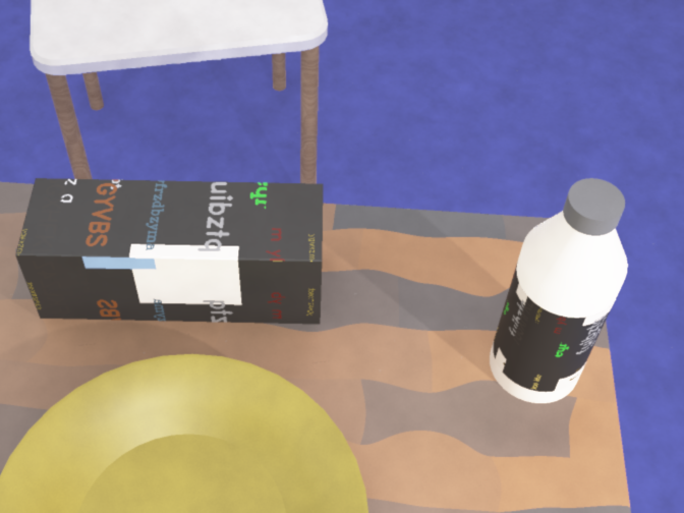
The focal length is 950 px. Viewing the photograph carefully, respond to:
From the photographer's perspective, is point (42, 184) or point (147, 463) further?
point (42, 184)

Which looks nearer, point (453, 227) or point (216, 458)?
point (216, 458)

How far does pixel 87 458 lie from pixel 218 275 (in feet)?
0.463

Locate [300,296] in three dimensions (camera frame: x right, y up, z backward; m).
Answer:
(-0.028, -0.027, -0.636)

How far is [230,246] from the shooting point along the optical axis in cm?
60.8

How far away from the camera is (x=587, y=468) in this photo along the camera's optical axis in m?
0.605

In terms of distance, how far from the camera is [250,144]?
1892 millimetres

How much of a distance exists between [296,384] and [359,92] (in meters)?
1.428

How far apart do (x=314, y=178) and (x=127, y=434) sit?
1.089 meters

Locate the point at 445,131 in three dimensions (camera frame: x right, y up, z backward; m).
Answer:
(0.209, 0.252, -1.931)

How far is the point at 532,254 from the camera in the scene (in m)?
0.547

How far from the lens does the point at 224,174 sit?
1841 millimetres

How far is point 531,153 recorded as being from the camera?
190.2 centimetres

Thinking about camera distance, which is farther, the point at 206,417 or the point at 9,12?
the point at 9,12

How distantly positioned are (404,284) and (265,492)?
0.187 m

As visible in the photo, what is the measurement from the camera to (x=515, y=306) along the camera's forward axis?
0.578 meters

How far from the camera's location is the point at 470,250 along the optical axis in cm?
70.7
